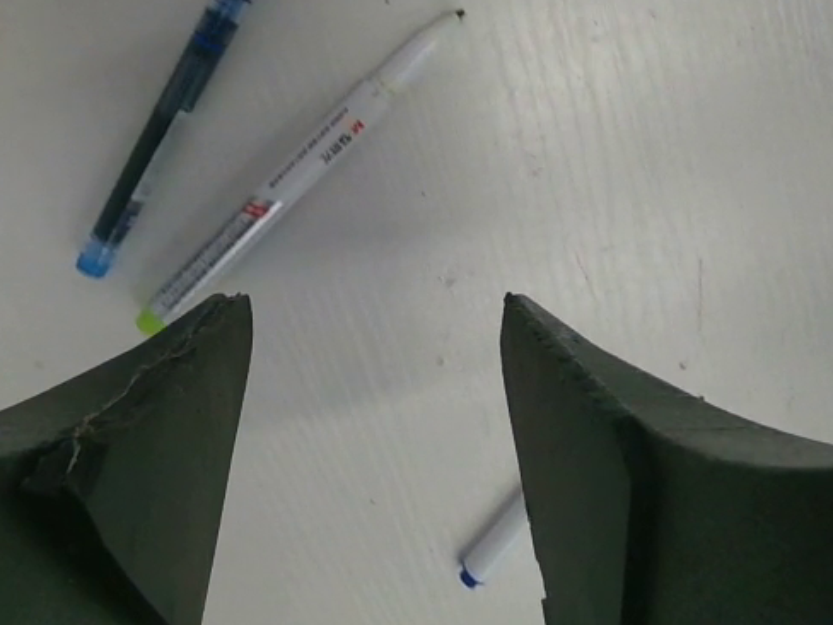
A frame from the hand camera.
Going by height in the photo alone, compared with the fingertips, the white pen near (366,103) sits higher.
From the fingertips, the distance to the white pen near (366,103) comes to 6.3 centimetres.
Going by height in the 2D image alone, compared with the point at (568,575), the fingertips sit higher.
